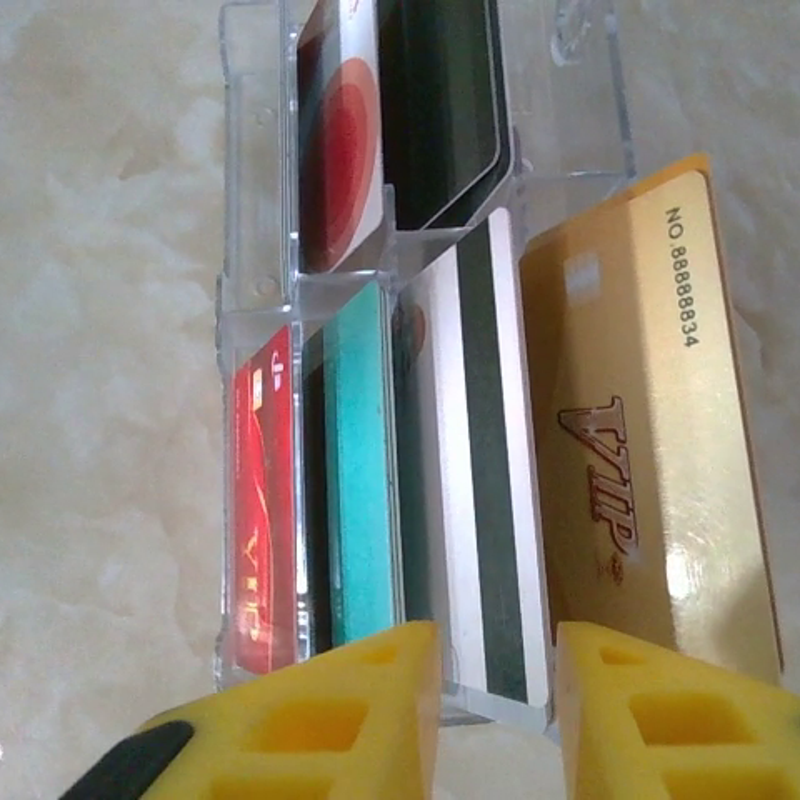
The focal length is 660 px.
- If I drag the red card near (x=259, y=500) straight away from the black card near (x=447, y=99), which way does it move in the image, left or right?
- left
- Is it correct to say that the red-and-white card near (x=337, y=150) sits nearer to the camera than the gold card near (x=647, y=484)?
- no
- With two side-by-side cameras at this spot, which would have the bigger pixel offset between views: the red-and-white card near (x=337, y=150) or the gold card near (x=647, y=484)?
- the gold card
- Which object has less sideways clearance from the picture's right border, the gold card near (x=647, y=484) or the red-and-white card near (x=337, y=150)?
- the gold card
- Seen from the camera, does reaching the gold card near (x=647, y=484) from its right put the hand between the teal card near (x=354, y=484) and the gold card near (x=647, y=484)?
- no
